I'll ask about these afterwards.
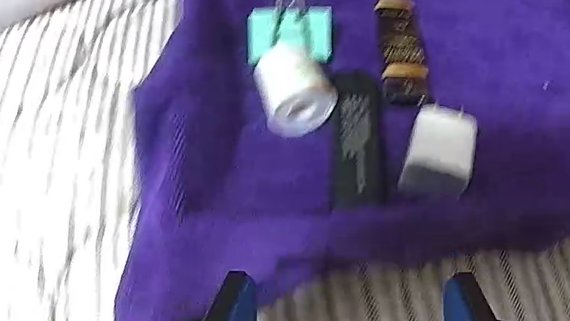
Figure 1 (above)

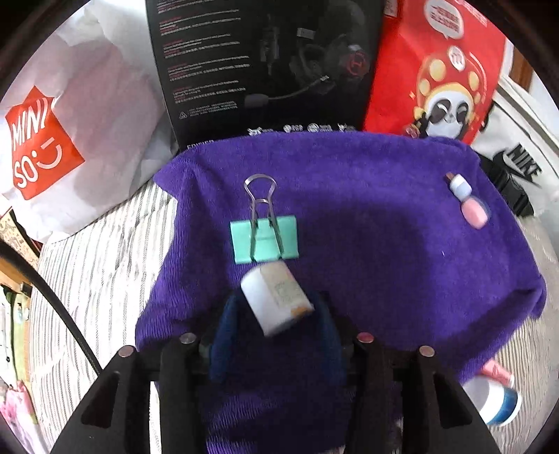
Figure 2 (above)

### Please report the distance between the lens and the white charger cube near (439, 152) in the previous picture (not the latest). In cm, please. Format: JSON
{"answer_cm": 18.0}

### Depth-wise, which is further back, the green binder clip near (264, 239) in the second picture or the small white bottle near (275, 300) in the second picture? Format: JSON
{"answer": "green binder clip"}

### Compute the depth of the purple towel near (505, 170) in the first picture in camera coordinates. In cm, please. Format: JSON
{"answer_cm": 20.9}

